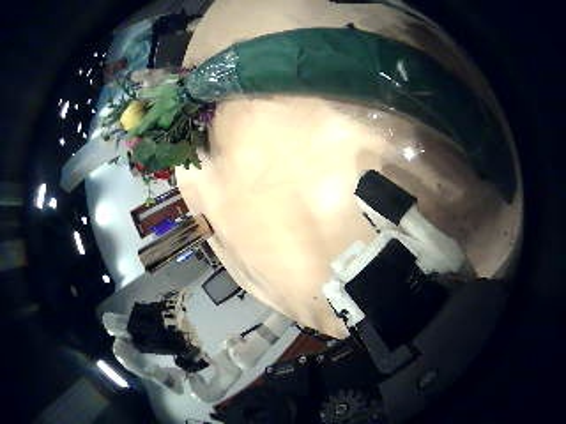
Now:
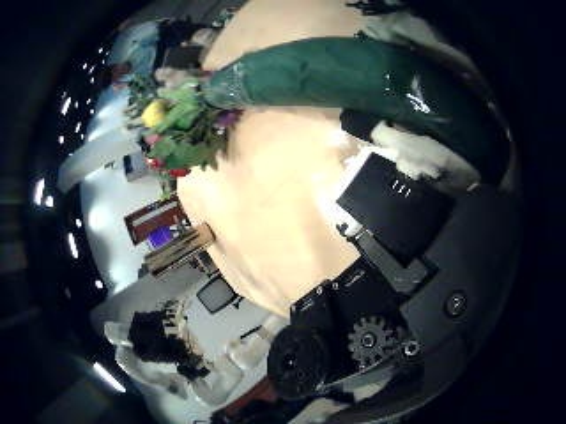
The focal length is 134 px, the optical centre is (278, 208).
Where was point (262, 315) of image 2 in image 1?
[264, 310]
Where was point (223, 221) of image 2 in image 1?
[218, 214]
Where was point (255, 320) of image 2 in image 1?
[258, 315]
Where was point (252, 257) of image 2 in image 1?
[248, 252]
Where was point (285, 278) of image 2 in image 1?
[283, 277]
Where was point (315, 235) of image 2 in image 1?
[317, 232]
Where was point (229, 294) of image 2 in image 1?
[233, 285]
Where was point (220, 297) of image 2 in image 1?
[225, 288]
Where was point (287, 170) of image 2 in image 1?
[279, 145]
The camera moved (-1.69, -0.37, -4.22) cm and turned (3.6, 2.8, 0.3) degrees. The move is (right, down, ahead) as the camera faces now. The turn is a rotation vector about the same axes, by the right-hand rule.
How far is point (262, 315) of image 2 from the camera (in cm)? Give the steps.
In image 1: (264, 310)
Lens distortion: too large to triangulate
Depth ≈ 182.8 cm
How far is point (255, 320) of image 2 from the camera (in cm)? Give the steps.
In image 1: (258, 315)
Lens distortion: too large to triangulate
Depth ≈ 173.1 cm
